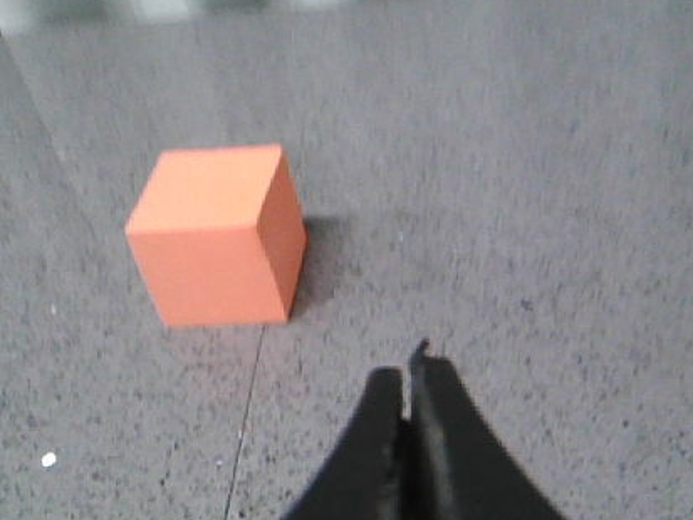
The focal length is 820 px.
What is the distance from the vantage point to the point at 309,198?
1.516 feet

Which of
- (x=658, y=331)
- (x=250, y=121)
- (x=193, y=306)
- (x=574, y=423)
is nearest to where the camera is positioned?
(x=574, y=423)

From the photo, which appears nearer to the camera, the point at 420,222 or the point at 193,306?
the point at 193,306

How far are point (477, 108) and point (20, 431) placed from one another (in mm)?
309

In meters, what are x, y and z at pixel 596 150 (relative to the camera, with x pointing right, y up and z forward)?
(0.142, 0.062, 0.458)

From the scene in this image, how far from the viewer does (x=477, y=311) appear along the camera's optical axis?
38.0 centimetres

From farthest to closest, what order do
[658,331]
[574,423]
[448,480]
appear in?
[658,331] > [574,423] > [448,480]

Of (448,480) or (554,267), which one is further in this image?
(554,267)

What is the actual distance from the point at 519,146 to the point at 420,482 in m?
0.401

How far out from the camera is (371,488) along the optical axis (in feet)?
0.273

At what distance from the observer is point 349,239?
0.431 meters

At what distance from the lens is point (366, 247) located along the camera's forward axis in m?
0.425

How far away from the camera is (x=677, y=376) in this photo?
33.7cm

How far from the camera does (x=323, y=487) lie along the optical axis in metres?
0.084

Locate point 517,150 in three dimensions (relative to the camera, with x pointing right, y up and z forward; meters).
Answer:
(0.099, 0.063, 0.469)

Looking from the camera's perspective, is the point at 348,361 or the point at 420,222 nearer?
the point at 348,361

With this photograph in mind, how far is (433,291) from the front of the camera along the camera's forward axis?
0.394 metres

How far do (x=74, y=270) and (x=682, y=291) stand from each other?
0.995 feet

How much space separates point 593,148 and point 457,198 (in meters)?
0.088

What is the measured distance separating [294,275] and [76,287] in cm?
11.5

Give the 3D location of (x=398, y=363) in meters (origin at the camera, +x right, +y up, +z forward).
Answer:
(0.023, -0.045, 0.365)

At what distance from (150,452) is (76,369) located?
0.066 meters

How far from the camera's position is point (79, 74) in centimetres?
61.4
